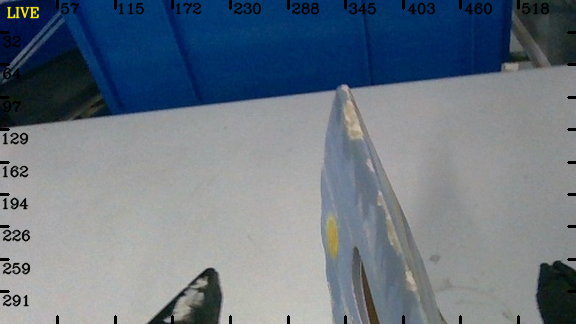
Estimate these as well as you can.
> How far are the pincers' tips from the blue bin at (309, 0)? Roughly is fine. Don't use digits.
thirty-eight centimetres
